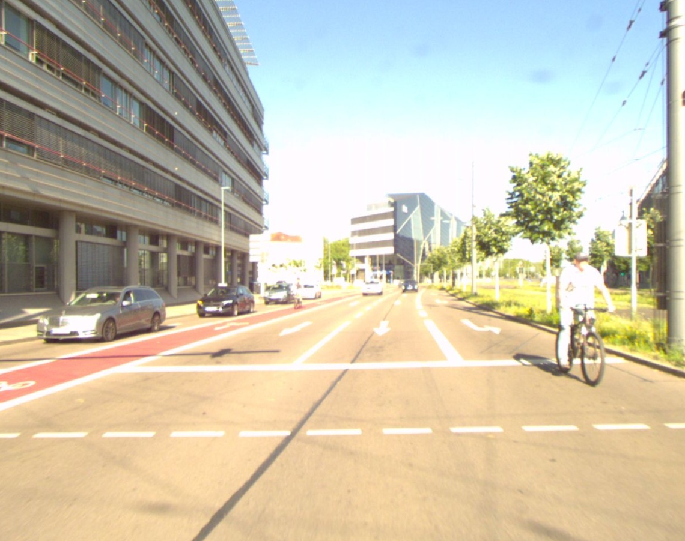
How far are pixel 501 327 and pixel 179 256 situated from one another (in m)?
22.0

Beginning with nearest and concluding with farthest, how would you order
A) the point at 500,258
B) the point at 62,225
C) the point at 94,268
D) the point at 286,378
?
the point at 286,378 < the point at 62,225 < the point at 94,268 < the point at 500,258

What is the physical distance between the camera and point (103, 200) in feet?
74.3

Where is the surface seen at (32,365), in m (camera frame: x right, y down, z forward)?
(-6.55, 1.99, 11.15)

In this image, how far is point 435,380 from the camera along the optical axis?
887 centimetres

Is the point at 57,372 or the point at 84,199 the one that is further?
the point at 84,199

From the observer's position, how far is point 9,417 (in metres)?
6.79

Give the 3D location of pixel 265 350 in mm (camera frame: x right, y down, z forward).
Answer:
(-1874, 1903, 12892)

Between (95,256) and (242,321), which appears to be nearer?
(242,321)

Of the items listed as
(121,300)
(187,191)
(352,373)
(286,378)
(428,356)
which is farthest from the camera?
(187,191)

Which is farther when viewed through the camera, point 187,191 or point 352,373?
point 187,191

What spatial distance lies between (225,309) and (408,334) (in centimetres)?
1072

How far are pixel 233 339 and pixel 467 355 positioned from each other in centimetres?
679

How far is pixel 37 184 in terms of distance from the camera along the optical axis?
18372 millimetres

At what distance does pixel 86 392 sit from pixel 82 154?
629 inches

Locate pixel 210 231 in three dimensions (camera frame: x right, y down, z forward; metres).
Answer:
(-9.64, -2.77, 39.04)

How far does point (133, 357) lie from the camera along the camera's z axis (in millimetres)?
11888

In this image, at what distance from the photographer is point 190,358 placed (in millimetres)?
11589

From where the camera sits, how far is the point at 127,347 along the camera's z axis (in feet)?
44.9

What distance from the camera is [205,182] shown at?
37814 mm

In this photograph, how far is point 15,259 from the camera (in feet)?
63.8

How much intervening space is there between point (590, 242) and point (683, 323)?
46876 millimetres

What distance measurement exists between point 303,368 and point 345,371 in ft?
2.76
